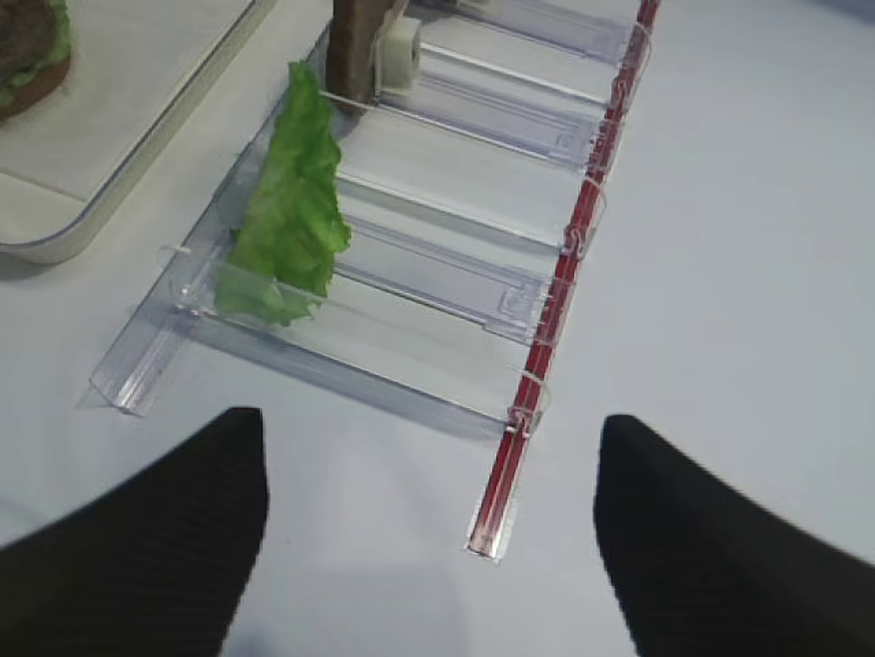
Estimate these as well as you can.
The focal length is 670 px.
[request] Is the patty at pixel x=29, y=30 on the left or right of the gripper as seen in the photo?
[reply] left
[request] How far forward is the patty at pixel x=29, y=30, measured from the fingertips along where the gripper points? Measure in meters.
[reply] 0.275
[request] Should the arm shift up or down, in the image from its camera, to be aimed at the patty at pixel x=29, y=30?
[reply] up
